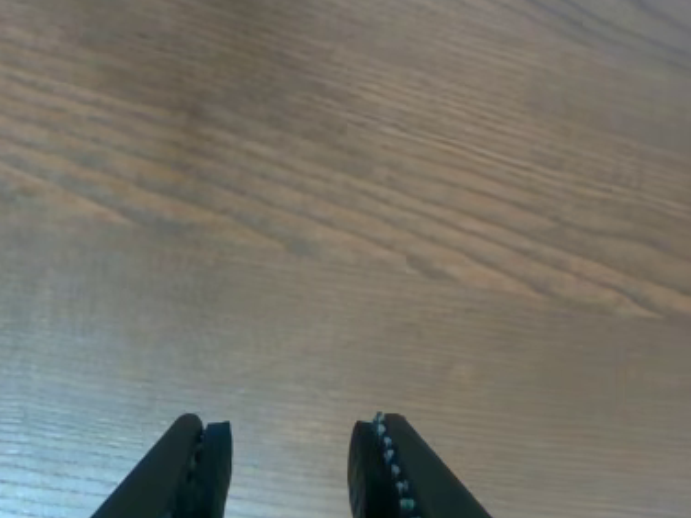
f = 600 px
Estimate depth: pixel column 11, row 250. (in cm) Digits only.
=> 29.9
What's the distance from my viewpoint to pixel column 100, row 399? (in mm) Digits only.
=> 311
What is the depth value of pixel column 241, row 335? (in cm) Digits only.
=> 34.2
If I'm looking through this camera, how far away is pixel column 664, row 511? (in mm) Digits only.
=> 444
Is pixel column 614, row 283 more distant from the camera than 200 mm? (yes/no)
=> yes
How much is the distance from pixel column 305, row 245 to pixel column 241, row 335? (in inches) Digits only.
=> 2.6
